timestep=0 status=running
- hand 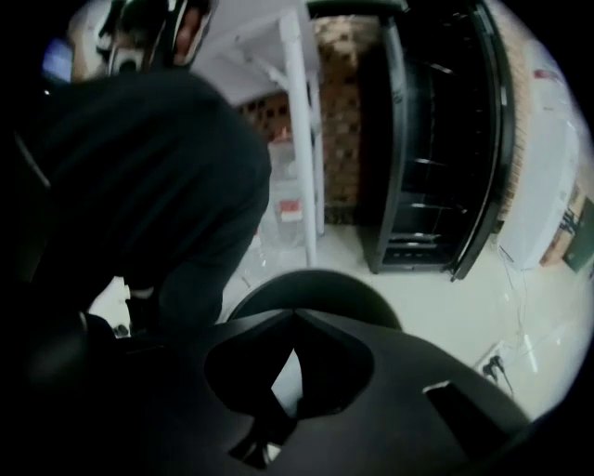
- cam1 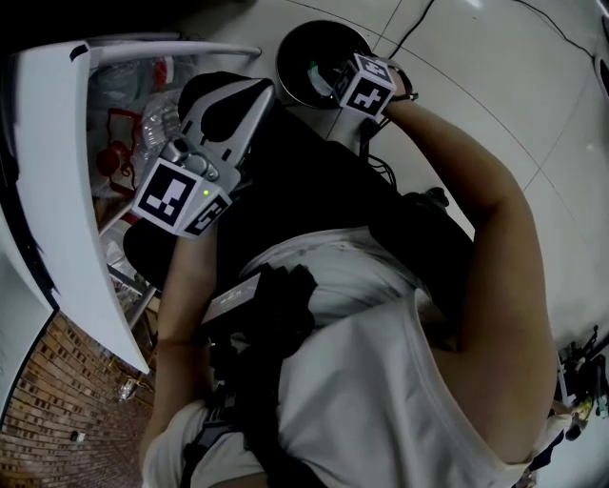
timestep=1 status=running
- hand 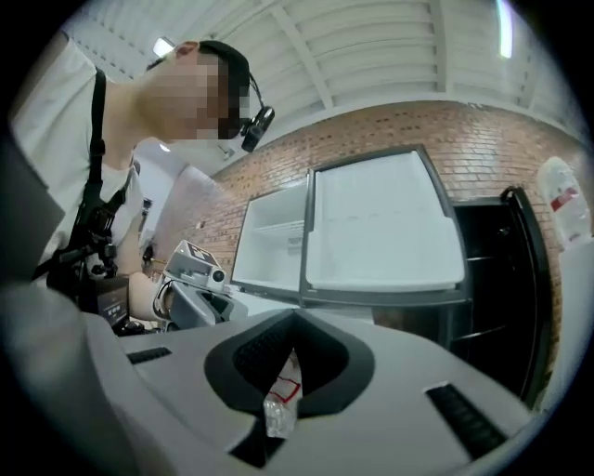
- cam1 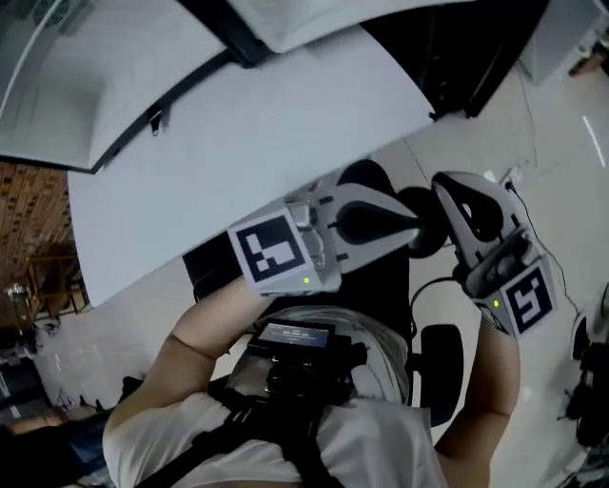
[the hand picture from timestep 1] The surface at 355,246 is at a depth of 28.6 cm.
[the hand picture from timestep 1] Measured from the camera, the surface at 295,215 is 65.2 cm away.
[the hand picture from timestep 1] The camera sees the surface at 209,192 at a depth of 186.3 cm.
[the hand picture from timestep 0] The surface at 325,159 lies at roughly 70.7 cm from the camera.
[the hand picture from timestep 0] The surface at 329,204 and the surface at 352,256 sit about 36.2 cm from each other.
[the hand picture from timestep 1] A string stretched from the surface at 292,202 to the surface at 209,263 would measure 44.7 cm.
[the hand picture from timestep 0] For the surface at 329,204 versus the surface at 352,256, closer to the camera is the surface at 352,256.
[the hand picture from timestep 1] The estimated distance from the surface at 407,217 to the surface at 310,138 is 111.8 cm.
